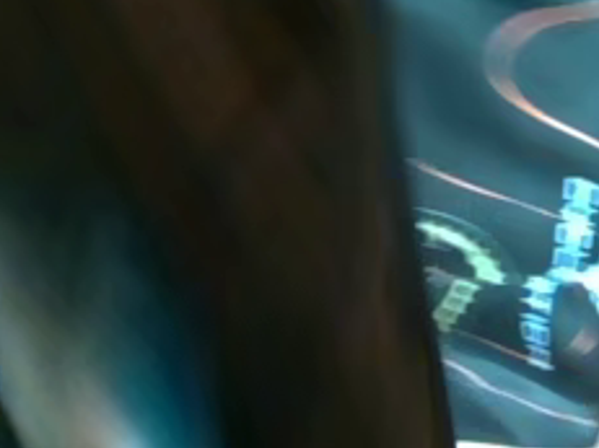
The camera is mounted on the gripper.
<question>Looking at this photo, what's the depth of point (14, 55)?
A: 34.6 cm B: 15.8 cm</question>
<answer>B</answer>
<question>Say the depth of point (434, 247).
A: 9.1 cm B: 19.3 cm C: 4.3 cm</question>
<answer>B</answer>
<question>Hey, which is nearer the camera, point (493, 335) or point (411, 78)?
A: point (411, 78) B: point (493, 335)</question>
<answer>A</answer>
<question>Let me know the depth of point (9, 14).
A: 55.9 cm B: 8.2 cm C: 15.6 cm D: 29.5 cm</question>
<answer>C</answer>
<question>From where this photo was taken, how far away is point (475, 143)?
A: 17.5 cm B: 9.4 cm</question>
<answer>A</answer>
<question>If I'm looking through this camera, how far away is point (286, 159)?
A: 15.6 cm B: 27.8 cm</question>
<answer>A</answer>
